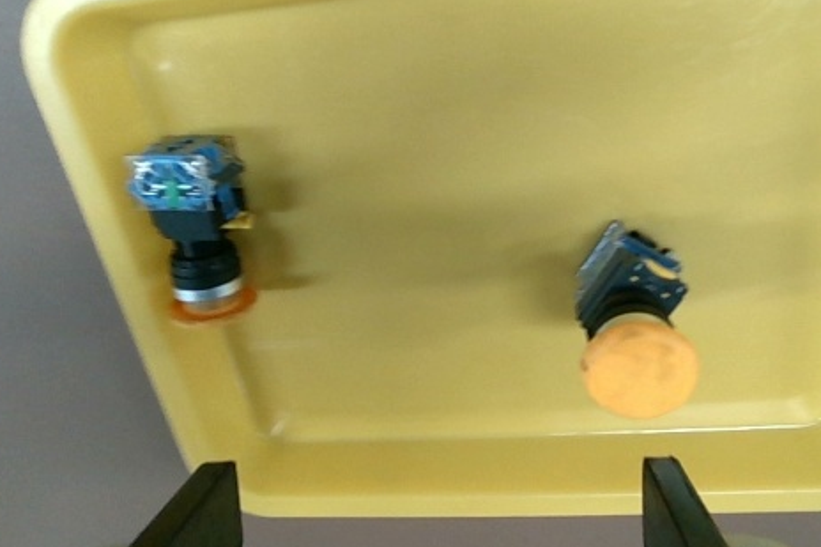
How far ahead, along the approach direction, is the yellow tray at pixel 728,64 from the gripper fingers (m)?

0.102 m.

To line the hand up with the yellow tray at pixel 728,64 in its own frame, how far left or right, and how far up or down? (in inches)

Right 4.0 in, then up 4.2 in.

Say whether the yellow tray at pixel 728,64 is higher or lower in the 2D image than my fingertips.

Higher.

